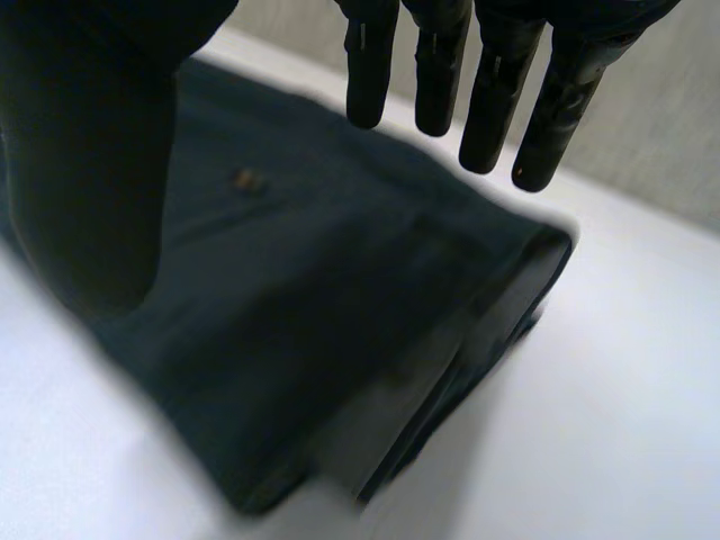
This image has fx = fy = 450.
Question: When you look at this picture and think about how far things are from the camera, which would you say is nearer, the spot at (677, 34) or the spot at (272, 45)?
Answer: The spot at (677, 34)

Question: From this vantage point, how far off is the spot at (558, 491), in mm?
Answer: 223 mm

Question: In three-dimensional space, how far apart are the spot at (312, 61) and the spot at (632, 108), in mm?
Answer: 485 mm

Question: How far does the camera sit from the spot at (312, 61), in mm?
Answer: 742 mm

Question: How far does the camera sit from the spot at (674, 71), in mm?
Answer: 501 mm

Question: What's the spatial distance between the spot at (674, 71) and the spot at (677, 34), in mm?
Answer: 38 mm

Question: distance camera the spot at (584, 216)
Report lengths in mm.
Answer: 480 mm

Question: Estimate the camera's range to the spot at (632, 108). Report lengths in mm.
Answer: 534 mm

